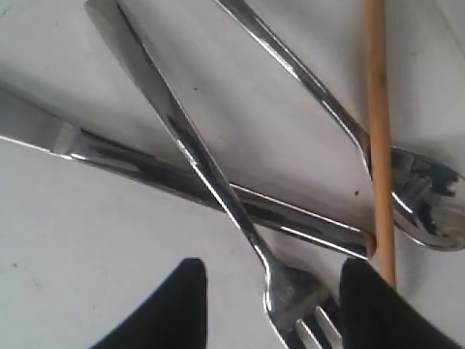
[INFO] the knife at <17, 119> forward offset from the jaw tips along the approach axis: 0.042 metres
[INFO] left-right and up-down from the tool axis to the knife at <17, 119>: 0.078 metres left and 0.033 metres up
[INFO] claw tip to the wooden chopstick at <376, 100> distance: 0.077 metres
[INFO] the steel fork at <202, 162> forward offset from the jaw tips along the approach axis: 0.047 metres
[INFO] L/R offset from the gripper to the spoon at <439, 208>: 0.053 metres right
